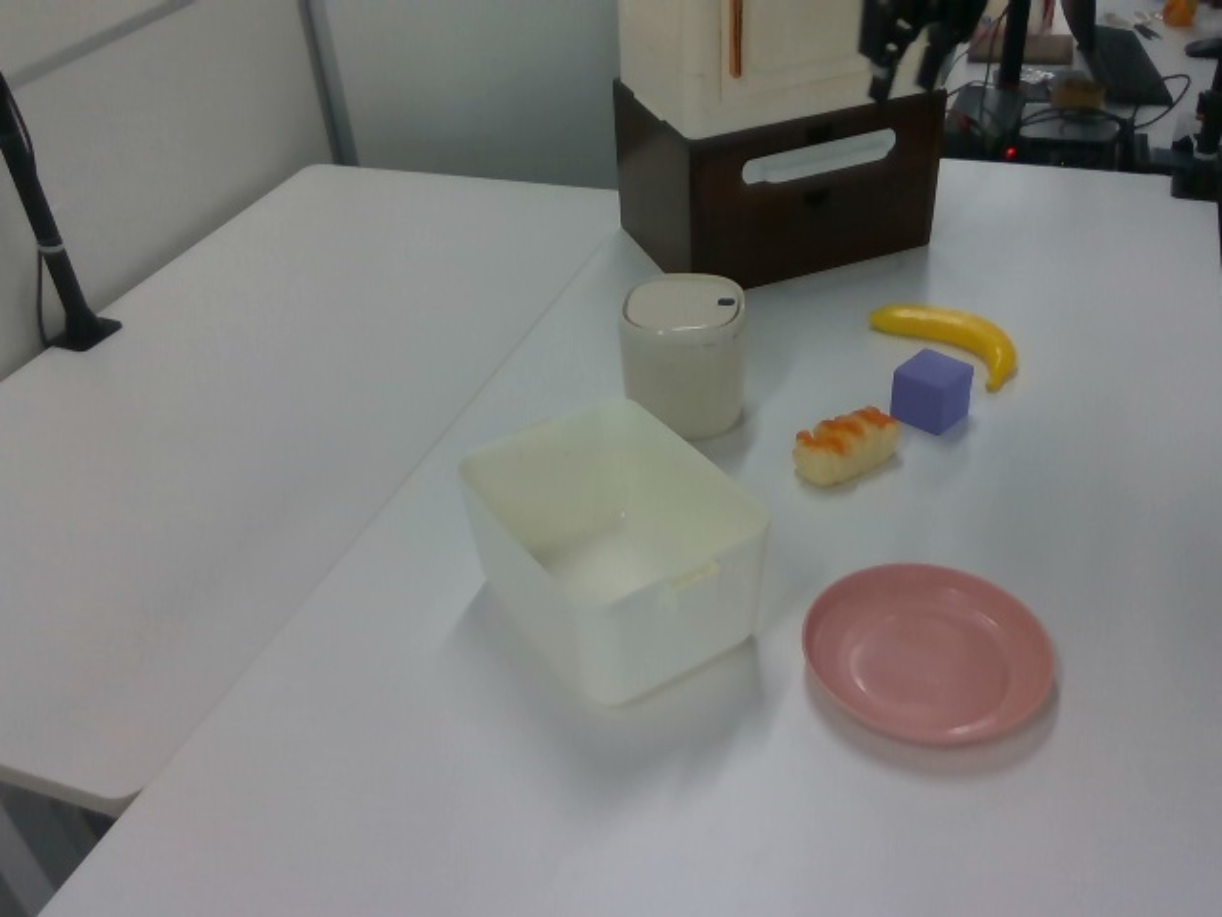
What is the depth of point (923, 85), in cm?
110.7
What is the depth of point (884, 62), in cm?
104.6
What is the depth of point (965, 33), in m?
1.07
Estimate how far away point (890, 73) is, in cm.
105.5
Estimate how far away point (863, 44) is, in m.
1.04
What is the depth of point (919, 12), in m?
1.02
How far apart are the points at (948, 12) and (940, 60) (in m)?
0.05
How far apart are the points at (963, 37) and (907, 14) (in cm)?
8.6
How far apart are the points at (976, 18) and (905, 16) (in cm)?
9.0
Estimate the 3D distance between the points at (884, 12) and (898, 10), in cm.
4.0
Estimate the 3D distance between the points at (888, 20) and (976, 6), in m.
0.11
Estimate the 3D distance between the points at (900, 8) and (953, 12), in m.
0.05
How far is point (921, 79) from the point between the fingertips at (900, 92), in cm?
2.9
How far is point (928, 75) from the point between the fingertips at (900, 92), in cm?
3.1
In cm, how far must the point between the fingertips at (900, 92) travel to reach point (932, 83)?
3.2
